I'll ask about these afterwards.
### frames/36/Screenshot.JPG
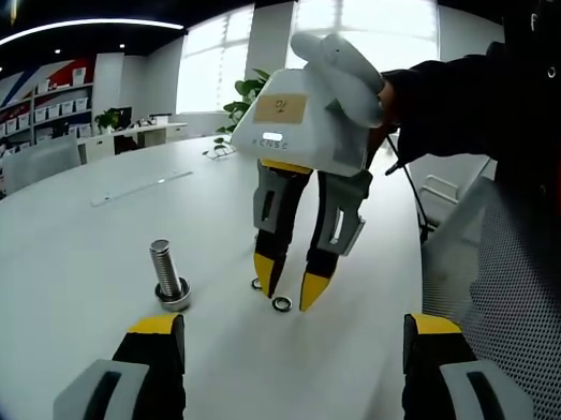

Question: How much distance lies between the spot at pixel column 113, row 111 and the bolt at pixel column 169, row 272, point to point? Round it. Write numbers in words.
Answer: three hundred fifty-six centimetres

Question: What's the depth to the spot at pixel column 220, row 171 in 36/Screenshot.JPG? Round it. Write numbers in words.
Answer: sixty-three centimetres

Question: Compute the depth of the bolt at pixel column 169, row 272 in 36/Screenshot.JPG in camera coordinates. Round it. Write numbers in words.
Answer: eighteen centimetres

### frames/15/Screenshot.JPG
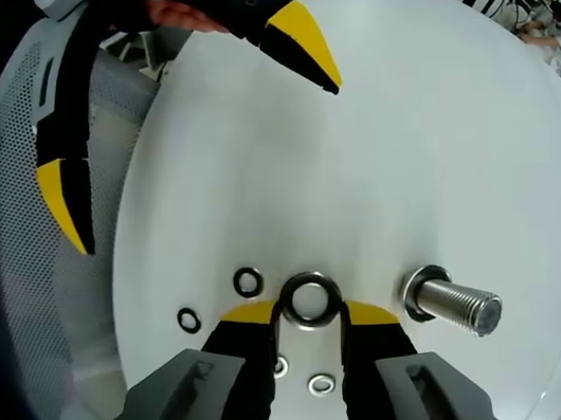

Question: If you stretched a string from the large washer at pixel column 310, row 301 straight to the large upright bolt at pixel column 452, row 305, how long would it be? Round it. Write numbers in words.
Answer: eight centimetres

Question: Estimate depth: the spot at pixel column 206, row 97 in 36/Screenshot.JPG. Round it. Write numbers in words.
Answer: three hundred thirty centimetres

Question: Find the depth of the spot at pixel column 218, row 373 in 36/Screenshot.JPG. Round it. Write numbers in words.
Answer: fourteen centimetres

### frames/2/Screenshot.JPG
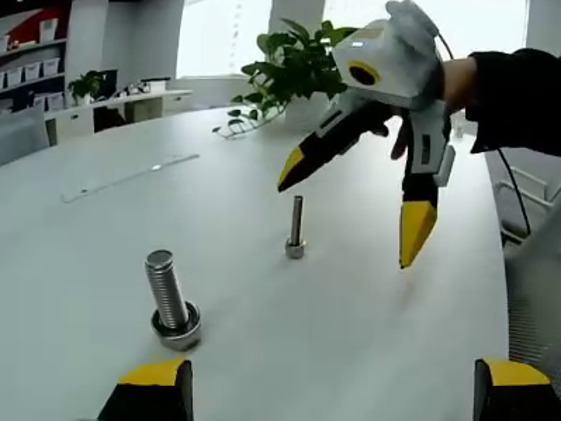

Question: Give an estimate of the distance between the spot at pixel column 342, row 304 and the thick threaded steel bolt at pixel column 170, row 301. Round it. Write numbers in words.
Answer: fourteen centimetres

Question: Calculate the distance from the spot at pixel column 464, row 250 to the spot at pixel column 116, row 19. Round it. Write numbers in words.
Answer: six hundred three centimetres

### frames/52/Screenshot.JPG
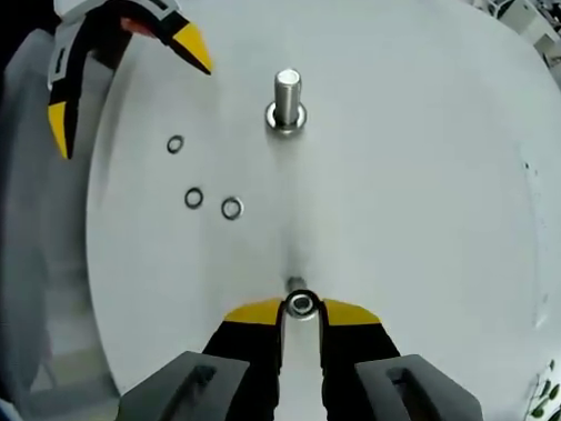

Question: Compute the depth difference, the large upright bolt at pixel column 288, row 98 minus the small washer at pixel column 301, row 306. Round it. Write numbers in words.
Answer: three centimetres

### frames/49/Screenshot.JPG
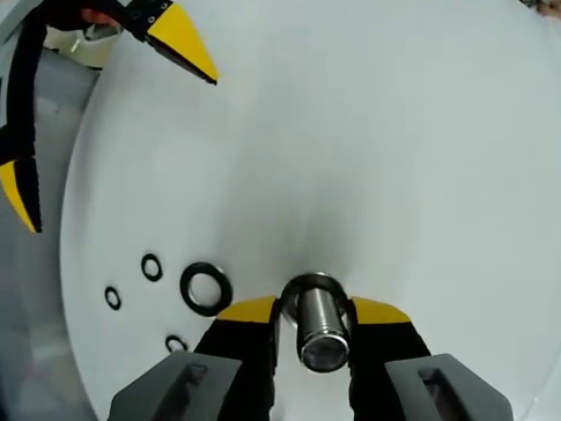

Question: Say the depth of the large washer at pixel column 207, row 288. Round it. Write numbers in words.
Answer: fifteen centimetres

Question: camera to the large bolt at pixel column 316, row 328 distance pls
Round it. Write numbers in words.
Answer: eight centimetres

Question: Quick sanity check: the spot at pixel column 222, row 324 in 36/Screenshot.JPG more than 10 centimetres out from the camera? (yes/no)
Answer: yes

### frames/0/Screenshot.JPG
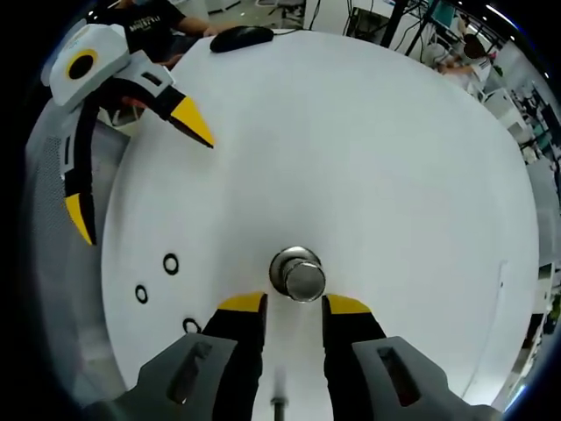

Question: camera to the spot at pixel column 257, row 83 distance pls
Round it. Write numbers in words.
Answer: nineteen centimetres

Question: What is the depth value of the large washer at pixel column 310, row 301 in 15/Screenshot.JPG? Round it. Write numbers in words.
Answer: thirteen centimetres

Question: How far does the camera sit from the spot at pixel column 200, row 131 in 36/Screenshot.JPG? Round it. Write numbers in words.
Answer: three hundred forty-seven centimetres

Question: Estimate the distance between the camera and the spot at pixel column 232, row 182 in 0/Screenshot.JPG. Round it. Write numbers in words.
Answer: sixteen centimetres

